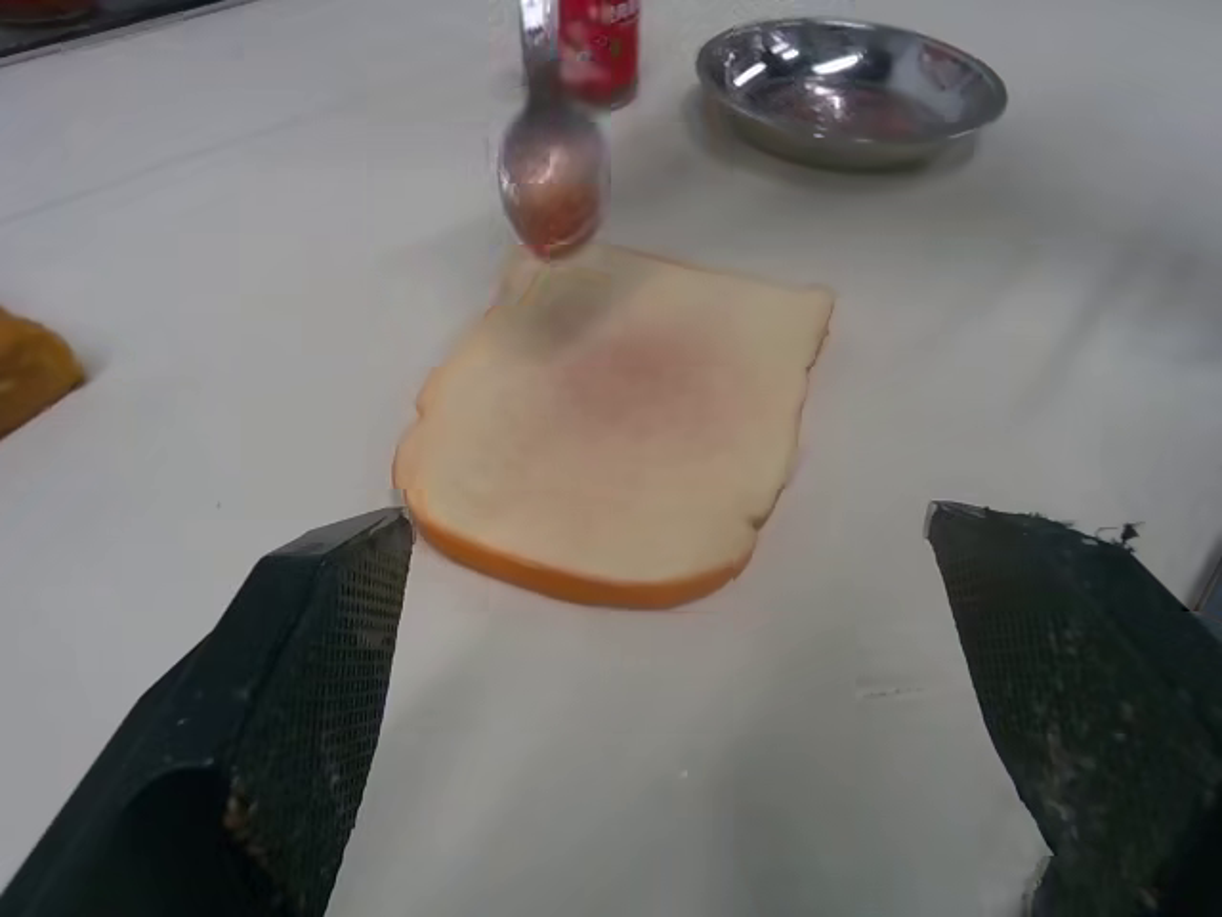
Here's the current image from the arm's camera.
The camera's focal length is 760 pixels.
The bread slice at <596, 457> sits 20 centimetres from the camera.
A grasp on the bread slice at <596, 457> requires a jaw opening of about 10 centimetres.
